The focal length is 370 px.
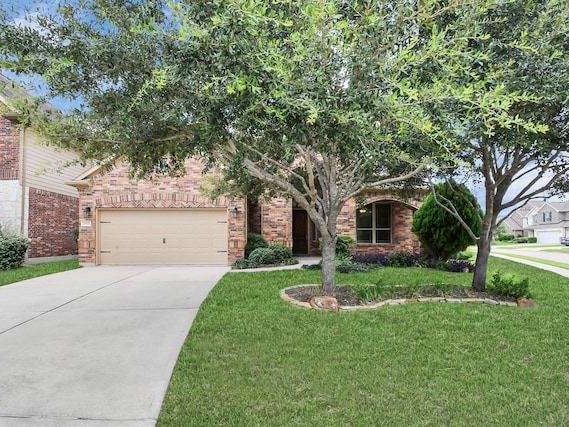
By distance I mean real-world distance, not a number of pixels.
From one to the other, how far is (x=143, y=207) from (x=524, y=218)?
61.2 meters

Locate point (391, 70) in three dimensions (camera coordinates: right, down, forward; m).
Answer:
(1.09, -1.46, 3.79)

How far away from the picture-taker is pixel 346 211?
13.7 metres

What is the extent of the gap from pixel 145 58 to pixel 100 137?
1857 millimetres

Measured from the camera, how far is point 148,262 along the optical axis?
1251 centimetres

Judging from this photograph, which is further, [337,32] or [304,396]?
[337,32]

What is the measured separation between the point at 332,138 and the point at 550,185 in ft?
17.6

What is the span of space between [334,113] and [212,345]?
2.89 metres

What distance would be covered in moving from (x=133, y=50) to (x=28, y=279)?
7867 mm

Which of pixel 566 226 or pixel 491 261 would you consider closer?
pixel 491 261

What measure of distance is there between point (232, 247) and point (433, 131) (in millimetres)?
9283

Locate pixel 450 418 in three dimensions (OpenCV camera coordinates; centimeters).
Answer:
(125, 155, 280)

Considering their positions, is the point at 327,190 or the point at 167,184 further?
the point at 167,184

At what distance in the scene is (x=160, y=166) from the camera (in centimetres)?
629

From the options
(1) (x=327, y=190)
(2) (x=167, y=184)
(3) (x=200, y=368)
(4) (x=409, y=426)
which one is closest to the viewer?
(4) (x=409, y=426)

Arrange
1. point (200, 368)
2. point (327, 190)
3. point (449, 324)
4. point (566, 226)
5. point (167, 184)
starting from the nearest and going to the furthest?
point (200, 368) < point (449, 324) < point (327, 190) < point (167, 184) < point (566, 226)

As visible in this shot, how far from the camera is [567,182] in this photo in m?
7.00

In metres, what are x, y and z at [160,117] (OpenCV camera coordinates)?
(-1.55, -1.20, 4.60)

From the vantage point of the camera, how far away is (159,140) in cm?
529

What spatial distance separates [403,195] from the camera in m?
9.48

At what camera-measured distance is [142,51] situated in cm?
414

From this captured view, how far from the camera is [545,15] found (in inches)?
177

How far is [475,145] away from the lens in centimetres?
629
